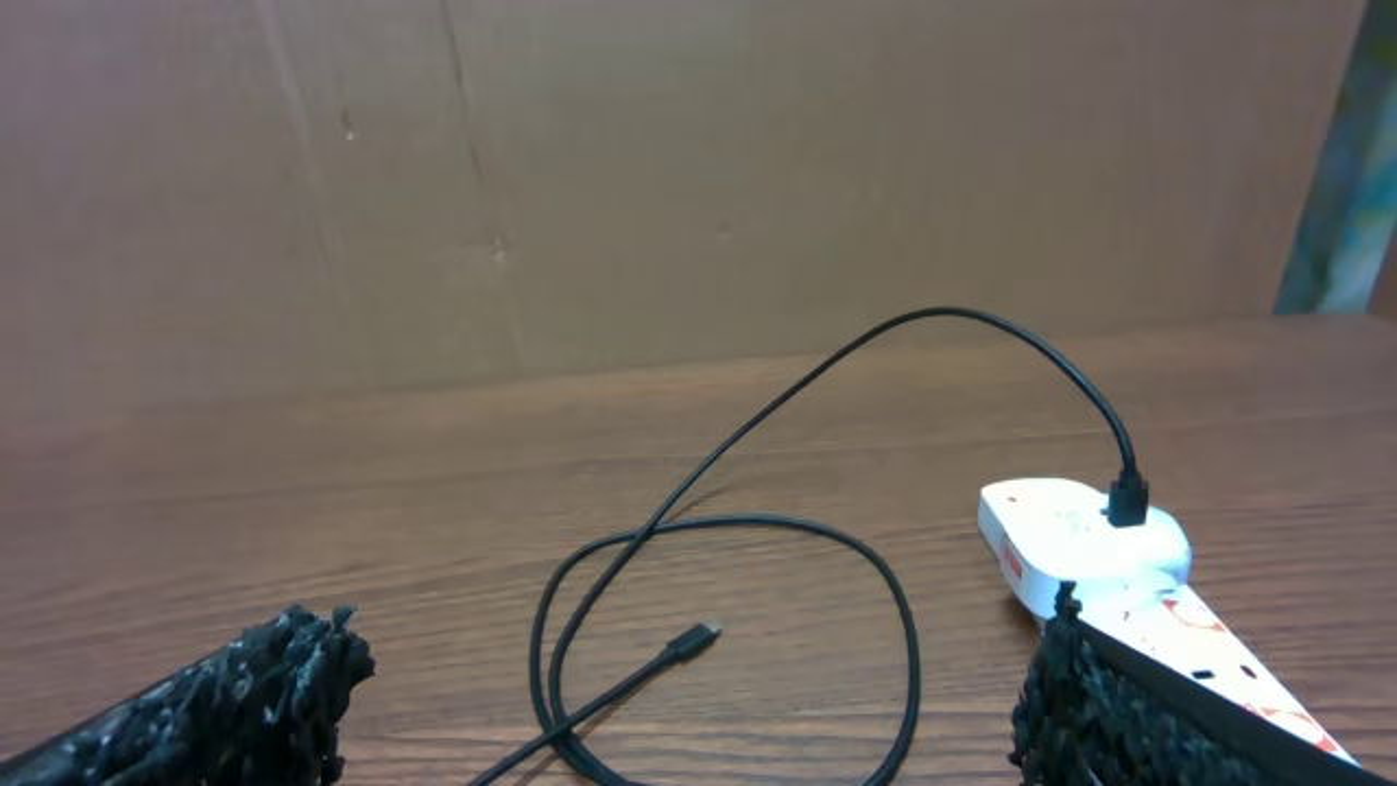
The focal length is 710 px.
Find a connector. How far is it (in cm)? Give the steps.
Location: (1127, 501)
Endpoints: (1128, 470), (1128, 525)
Size in pixels = 525 - 470 = 55 px
Actual size: about 2.3 cm
Distance from the camera = focal length * actual size / size in pixels = 710 * 2.3 / 55 = 29.7 cm
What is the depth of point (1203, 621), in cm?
28.8
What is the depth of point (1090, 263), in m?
0.59
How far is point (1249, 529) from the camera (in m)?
0.37
